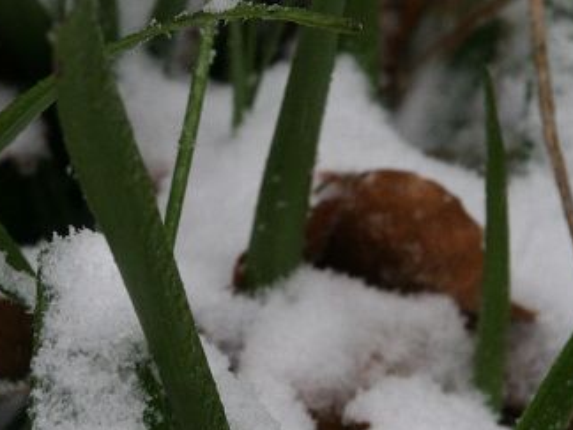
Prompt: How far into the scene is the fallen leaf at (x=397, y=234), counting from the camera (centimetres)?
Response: Approx. 43.2 centimetres.

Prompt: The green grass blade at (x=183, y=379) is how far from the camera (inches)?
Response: Approx. 11.8 inches.

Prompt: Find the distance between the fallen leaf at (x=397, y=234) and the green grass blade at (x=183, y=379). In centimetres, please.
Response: Approx. 14.6 centimetres.

